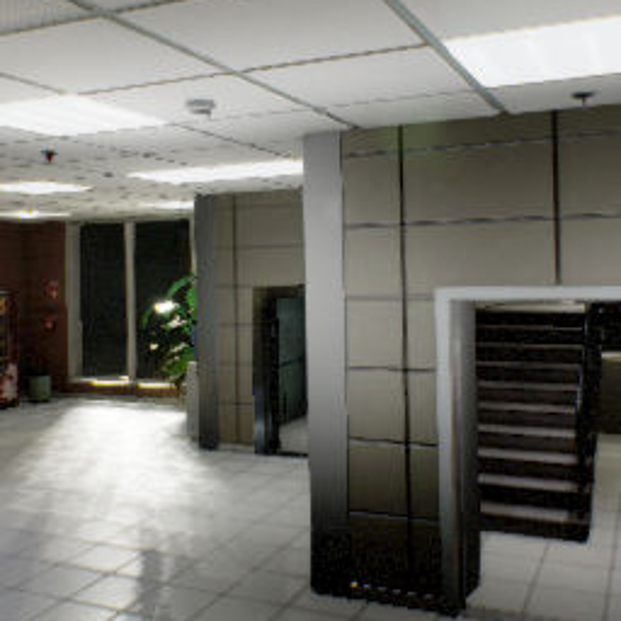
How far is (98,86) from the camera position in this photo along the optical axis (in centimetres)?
394

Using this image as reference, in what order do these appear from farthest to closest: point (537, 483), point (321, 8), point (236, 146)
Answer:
point (537, 483) > point (236, 146) > point (321, 8)

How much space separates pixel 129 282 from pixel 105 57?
10.8 metres

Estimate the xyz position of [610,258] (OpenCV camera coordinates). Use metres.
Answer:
(1.83, -0.34, 4.80)

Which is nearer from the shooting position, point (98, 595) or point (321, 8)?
point (321, 8)

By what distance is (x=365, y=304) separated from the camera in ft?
17.9

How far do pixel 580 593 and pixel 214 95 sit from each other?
4235 mm

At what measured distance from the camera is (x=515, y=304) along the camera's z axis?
10877 millimetres

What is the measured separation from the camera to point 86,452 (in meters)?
10.1

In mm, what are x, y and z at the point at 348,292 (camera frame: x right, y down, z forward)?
(257, -146, 5492)

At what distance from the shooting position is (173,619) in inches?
208

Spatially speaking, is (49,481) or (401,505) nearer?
(401,505)

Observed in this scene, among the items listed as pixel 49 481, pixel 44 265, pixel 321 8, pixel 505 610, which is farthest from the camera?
pixel 44 265

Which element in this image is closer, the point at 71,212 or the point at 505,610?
the point at 505,610

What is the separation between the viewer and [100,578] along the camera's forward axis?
5995 millimetres

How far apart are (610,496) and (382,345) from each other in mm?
3850

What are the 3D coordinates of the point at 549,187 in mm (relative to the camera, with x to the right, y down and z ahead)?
(1504, -790, 4909)

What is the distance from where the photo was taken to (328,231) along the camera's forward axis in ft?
18.0

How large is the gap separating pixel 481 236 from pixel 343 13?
250 cm

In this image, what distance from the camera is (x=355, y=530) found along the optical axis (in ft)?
18.3

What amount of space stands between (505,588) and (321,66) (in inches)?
158

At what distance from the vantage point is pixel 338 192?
544 cm

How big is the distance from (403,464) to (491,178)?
6.62 feet
